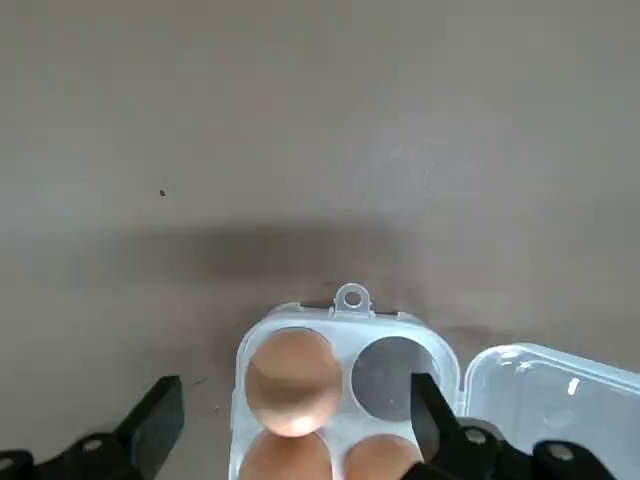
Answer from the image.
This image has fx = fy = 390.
Q1. Guess how far the spot at pixel <443, 138> is from the lens. No need to be exact.
A1. Approx. 200 millimetres

Q2. Guess how far the spot at pixel <29, 287> is from the lens. No need to be exact.
A2. Approx. 214 millimetres

Q3. Guess how far the spot at pixel <390, 78> is from the lens. No need to be exact.
A3. Approx. 199 millimetres

Q4. Guess how far the spot at pixel <380, 369> is from the lens. No need to be exact.
A4. Approx. 184 millimetres

Q5. Guess how far the spot at pixel <507, 79> is from the lens. No need to be exact.
A5. Approx. 196 millimetres

Q6. Guess how far the spot at pixel <596, 210> is from the lens. No need to be exact.
A6. Approx. 198 millimetres

